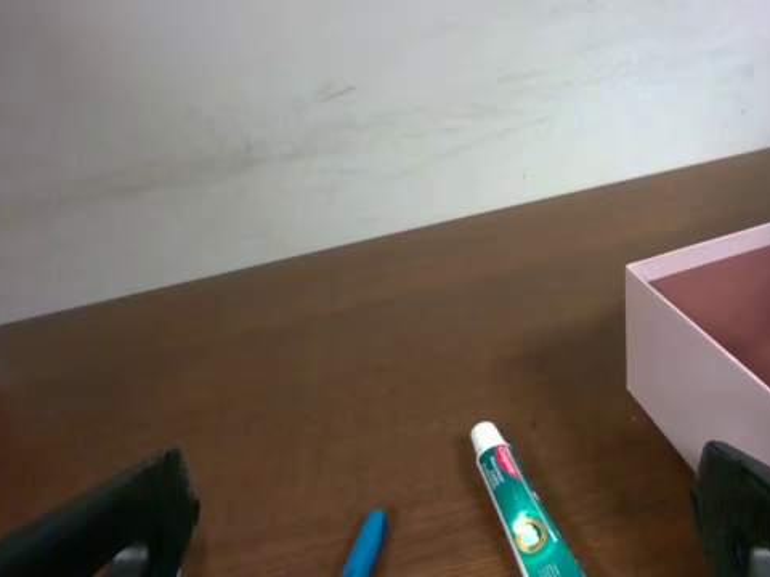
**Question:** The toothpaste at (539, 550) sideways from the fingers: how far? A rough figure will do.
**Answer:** 0.04 m to the right.

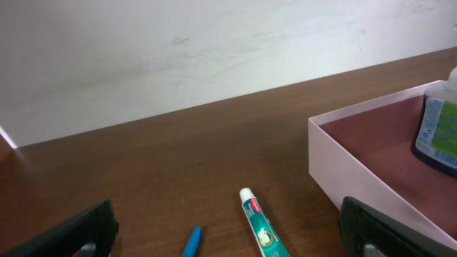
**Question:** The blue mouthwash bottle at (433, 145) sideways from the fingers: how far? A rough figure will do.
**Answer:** 0.25 m to the right.

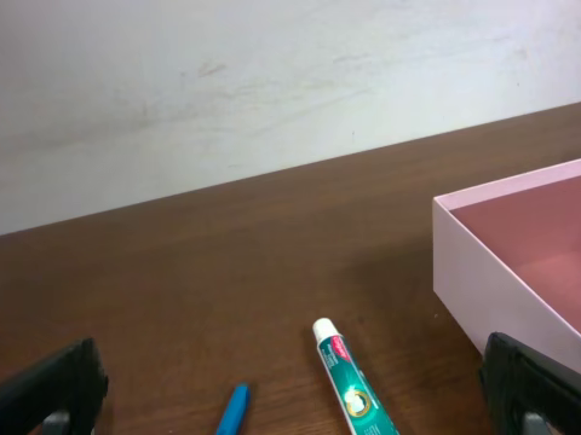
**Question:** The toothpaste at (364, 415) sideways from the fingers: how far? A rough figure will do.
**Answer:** 0.04 m to the right.

